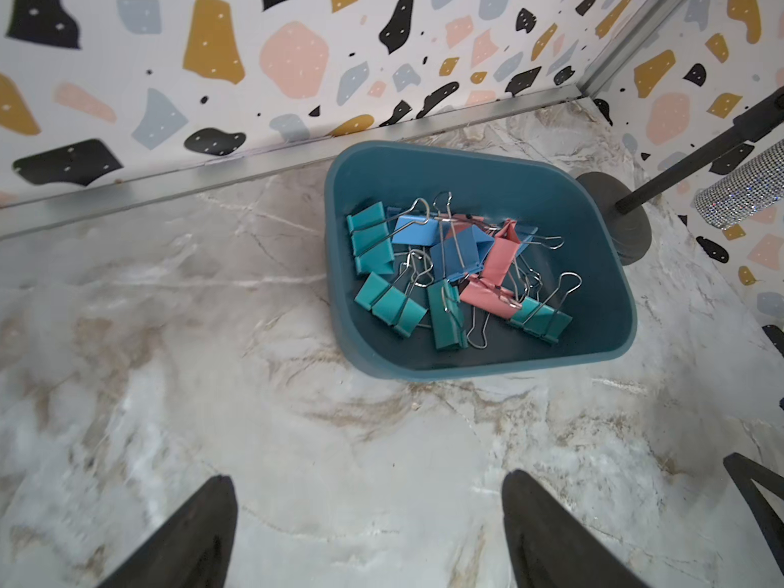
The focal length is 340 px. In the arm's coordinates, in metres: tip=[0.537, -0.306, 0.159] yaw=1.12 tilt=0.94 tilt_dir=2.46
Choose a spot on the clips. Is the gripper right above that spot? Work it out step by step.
Clips: at (453, 265)
Where the gripper would land: (303, 475)
Offset right in the image ≈ 0.105 m
Offset up in the image ≈ 0.143 m
Image right, in the arm's axes = (cos(yaw), sin(yaw)) = (cos(1.12), sin(1.12)) = (0.436, 0.900)
Image up, in the arm's axes = (-sin(yaw), cos(yaw)) = (-0.900, 0.436)
Move = offset right * image right + offset up * image up = 0.105 * (0.436, 0.900) + 0.143 * (-0.900, 0.436) = (-0.083, 0.157) m
Target = tip + move = (0.537, -0.306) + (-0.083, 0.157) = (0.454, -0.149) m
Length of the move = sqrt((-0.083)^2 + 0.157^2) = 0.178 m
Lined up (within 0.02 m)? 0.178 >= 0.02, so no
